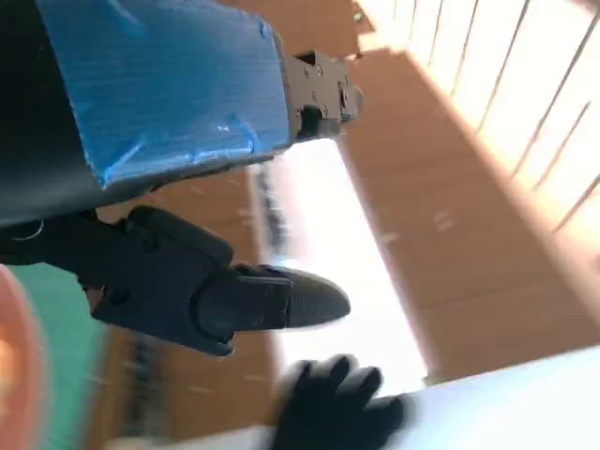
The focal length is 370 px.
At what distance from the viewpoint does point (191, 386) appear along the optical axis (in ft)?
5.843

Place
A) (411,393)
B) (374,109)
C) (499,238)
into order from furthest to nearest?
(374,109)
(499,238)
(411,393)

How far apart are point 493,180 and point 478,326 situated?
1105mm

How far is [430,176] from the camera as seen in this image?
2566 mm

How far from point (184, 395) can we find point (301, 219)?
4.954ft

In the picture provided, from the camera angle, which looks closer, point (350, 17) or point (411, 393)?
point (411, 393)

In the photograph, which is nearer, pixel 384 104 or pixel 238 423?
pixel 238 423

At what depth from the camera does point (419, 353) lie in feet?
6.108

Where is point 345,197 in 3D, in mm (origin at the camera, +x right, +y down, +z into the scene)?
(365, -236, 2891)

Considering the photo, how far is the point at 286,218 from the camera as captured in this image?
113.03 inches

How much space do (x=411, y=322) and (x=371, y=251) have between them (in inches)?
22.60

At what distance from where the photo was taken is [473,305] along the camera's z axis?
1.929m

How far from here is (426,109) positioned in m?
3.073

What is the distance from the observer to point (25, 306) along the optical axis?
25.4 cm

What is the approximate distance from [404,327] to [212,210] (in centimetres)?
141.4

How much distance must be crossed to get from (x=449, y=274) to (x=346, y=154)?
1230mm

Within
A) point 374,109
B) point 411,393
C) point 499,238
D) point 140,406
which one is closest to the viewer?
point 411,393

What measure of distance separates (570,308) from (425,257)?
0.748 metres

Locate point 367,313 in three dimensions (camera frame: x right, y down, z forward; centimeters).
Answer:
(42.0, 52.4, 223.8)

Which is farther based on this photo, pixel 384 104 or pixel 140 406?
pixel 384 104

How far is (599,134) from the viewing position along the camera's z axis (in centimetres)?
254.2

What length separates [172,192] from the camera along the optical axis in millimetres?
2610

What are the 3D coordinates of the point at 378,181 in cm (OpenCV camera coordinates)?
(56.2, -32.6, 260.7)
